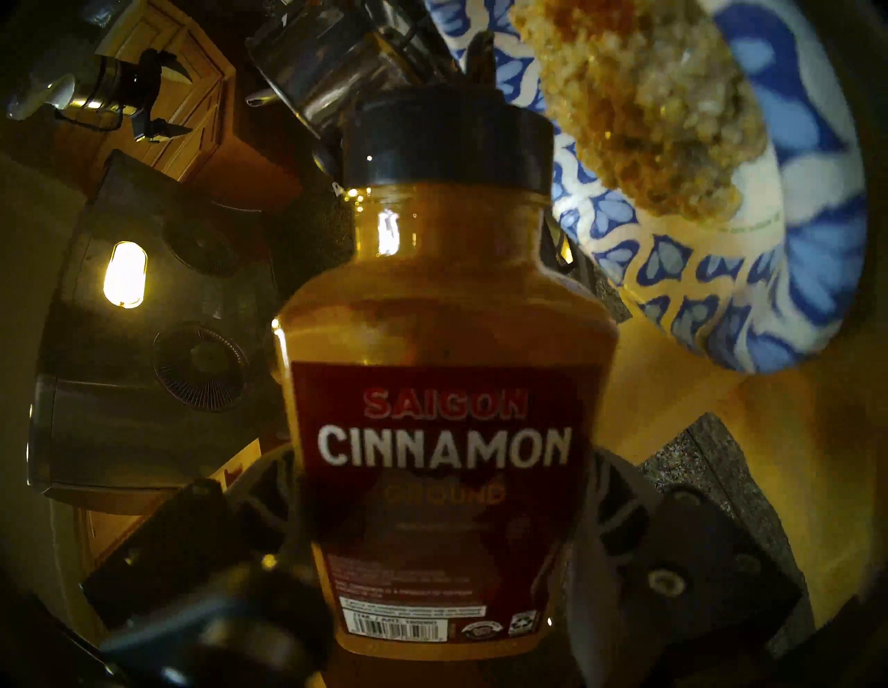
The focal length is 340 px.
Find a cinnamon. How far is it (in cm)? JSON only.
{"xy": [441, 383], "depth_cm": 6.8}
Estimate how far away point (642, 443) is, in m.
0.164
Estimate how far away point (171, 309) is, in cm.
64.1
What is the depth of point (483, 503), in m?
0.077
